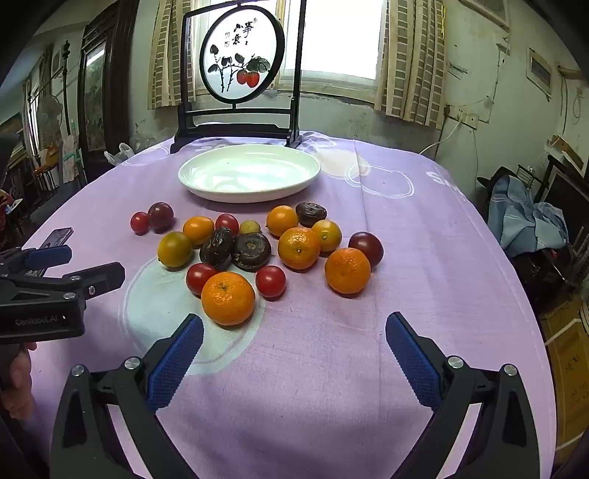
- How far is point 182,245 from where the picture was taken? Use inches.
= 8.7
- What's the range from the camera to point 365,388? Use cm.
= 14.6
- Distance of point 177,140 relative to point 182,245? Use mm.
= 518
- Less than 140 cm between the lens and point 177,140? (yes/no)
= yes
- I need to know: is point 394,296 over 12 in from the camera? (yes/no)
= no
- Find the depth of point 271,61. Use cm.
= 38.6
